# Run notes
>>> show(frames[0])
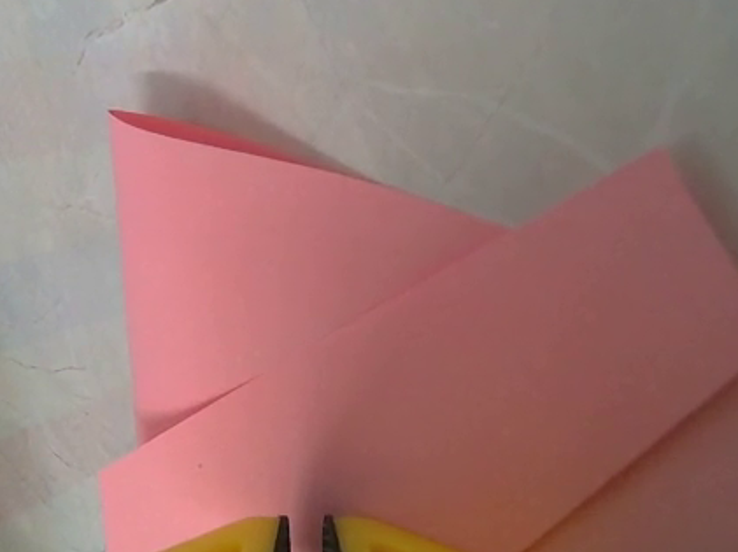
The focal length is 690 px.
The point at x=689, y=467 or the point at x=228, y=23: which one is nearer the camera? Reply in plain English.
The closer one is the point at x=689, y=467.
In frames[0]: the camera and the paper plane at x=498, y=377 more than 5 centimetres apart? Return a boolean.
true
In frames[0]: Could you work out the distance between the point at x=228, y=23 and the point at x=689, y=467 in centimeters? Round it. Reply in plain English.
Roughly 7 centimetres.
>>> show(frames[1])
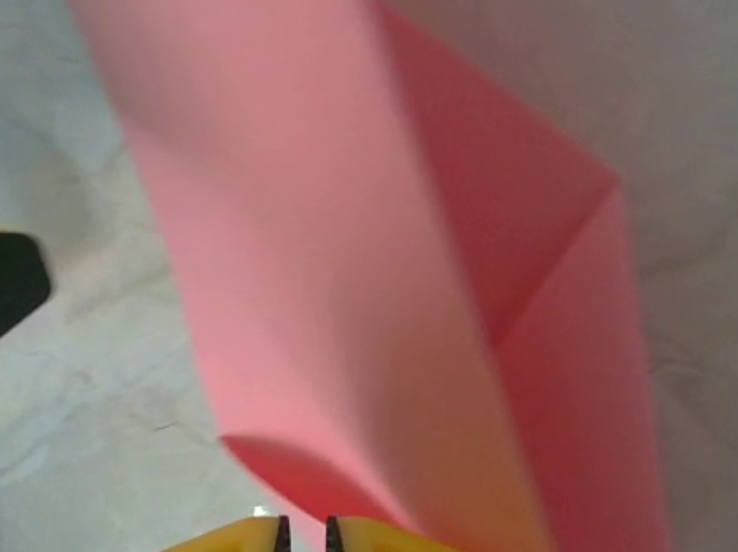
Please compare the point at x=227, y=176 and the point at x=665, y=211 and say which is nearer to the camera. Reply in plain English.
That's the point at x=665, y=211.
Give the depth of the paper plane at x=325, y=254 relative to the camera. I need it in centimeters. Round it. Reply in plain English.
Its depth is about 12 centimetres.
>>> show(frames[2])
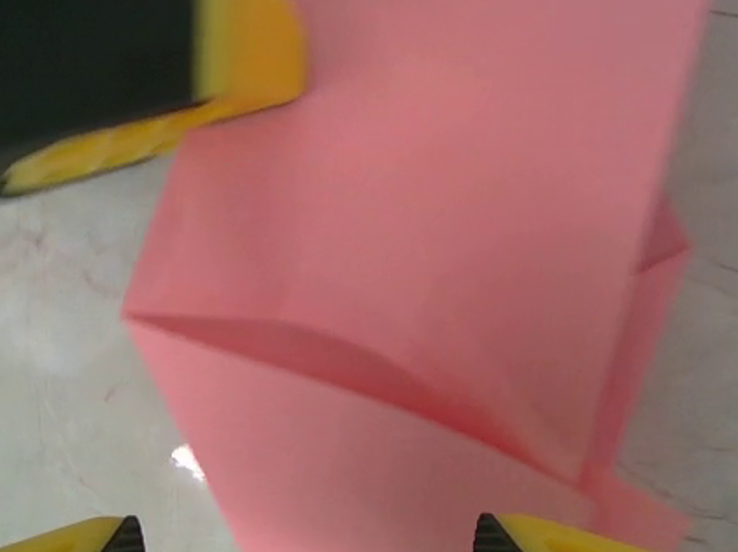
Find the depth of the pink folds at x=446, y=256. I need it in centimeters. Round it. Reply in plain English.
Its depth is about 14 centimetres.
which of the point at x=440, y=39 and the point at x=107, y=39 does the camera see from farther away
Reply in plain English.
The point at x=440, y=39, it's more distant.
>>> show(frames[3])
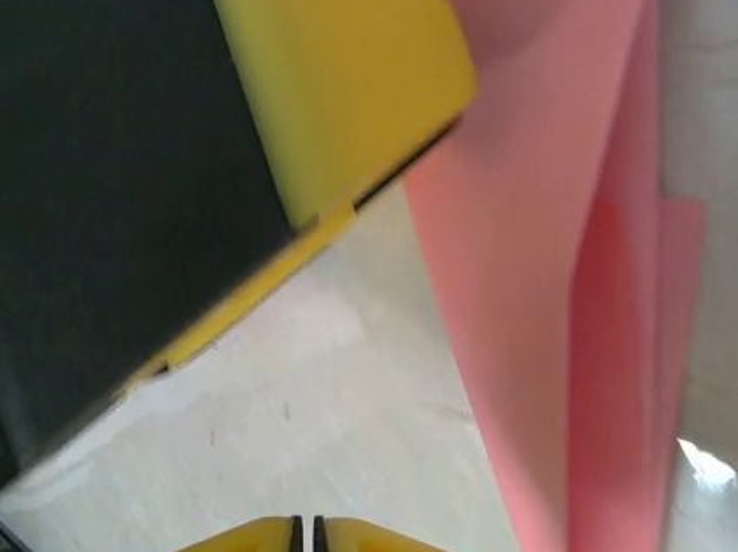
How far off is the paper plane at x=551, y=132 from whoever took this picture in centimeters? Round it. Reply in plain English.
Around 10 centimetres.
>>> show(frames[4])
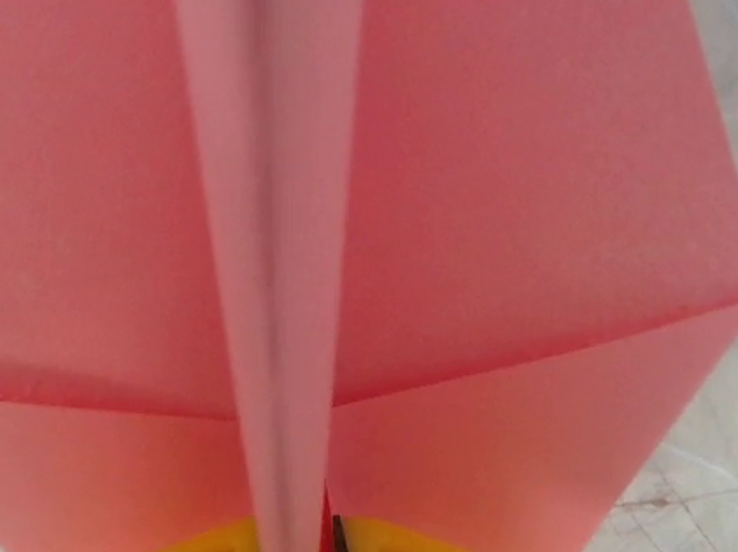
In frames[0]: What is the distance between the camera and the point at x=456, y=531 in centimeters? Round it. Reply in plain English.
I'd say 8 centimetres.
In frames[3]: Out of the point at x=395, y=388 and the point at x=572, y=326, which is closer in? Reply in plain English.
It's the point at x=572, y=326.
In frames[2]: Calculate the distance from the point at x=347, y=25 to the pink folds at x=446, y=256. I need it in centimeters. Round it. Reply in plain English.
It comes to 5 centimetres.
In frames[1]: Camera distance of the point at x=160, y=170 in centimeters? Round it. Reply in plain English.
It's 14 centimetres away.
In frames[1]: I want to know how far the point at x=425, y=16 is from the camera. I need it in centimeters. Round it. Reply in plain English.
It's roughly 9 centimetres from the lens.
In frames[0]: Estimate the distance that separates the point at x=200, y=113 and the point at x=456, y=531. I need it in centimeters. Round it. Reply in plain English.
6 centimetres
